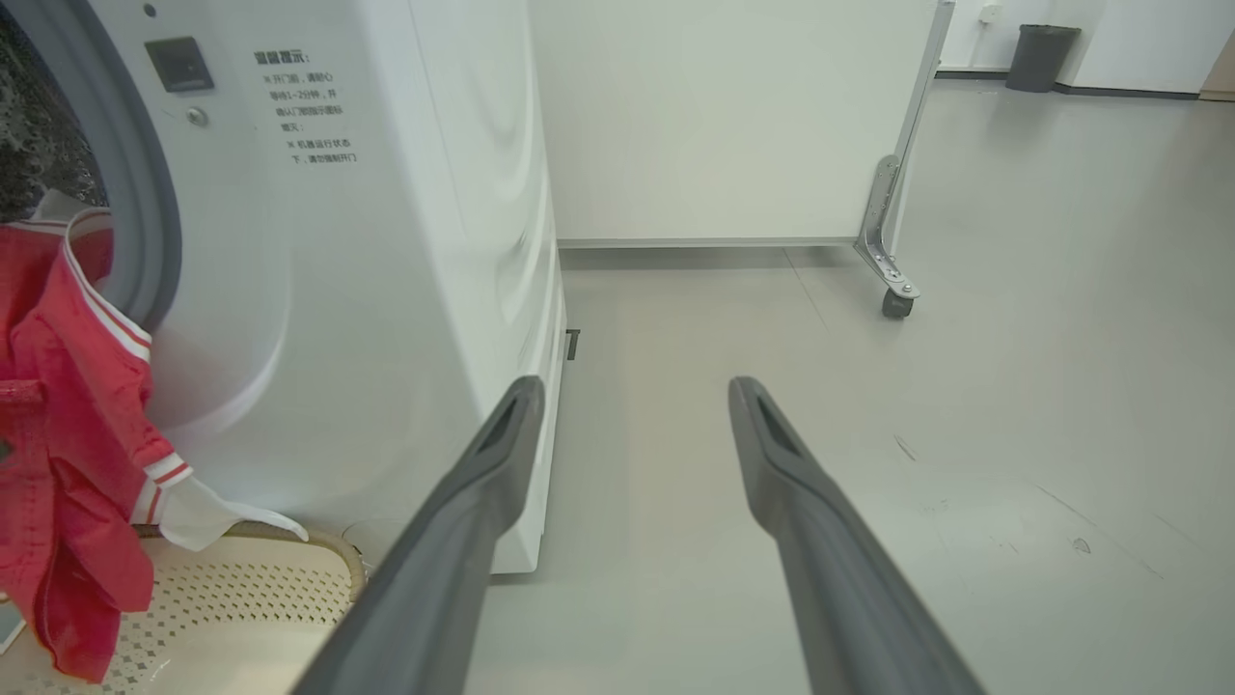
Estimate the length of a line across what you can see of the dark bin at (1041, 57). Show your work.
True size ≈ 21.3 cm
Edge pixels: (1015, 51), (1062, 63)
Size in the image = √((1062 − 1015)² + (63 − 51)²) = 49 px
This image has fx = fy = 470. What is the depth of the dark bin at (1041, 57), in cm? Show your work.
Distance from the camera = focal length × true size / size in the image = 470 × 21.3 / 49 = 204.3 cm
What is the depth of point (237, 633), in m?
0.436
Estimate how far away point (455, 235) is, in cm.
27.4
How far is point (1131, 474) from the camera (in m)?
0.561
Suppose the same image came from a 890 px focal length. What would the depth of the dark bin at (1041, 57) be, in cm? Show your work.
Distance from the camera = focal length × true size / size in the image = 890 × 21.3 / 49 = 386.9 cm
